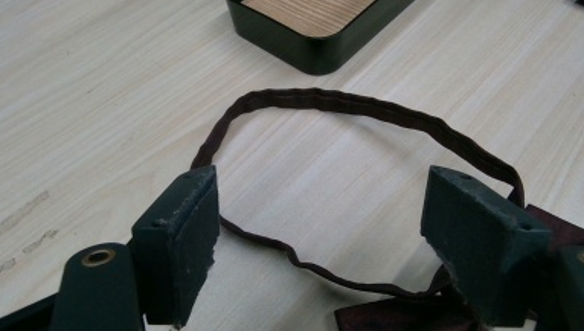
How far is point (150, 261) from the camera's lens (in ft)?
0.228

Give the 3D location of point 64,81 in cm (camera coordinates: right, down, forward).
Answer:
(-16.4, -6.0, 23.8)

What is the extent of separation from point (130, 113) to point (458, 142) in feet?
0.651

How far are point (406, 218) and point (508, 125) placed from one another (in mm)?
88

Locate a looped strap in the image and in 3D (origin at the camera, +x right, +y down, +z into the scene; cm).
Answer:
(351, 110), at (3.6, -3.3, 20.1)

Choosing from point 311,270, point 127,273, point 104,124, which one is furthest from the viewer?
point 104,124

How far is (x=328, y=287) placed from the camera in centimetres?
15.3

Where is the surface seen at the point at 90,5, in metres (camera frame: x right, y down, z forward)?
(-0.173, -0.138, 0.284)

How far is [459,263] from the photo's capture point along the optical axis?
0.083 meters

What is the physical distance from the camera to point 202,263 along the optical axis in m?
0.087

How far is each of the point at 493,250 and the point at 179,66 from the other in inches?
8.86

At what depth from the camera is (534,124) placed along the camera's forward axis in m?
0.191

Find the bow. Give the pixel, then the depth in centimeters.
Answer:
(403, 321), 13.7 centimeters

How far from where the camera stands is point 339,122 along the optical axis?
0.201m

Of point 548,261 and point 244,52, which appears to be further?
point 244,52

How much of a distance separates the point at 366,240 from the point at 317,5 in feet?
0.583

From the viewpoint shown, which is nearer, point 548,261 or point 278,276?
point 548,261

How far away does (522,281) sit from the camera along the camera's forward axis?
0.068 m

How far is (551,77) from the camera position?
20.8cm
